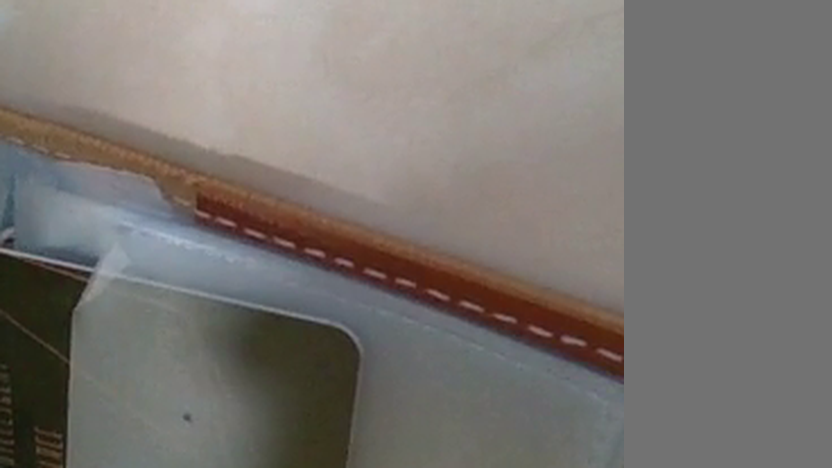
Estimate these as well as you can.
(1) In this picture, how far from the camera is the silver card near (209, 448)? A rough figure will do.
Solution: 91 millimeters
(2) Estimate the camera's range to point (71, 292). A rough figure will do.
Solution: 90 millimeters
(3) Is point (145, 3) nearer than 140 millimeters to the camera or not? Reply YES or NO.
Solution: YES
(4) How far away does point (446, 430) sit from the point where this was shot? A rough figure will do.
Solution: 82 millimeters
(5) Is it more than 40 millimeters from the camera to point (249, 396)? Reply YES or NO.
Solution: YES
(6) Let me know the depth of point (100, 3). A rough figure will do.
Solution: 88 millimeters
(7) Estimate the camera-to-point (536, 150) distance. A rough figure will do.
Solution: 74 millimeters
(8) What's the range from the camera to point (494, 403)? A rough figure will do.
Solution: 79 millimeters
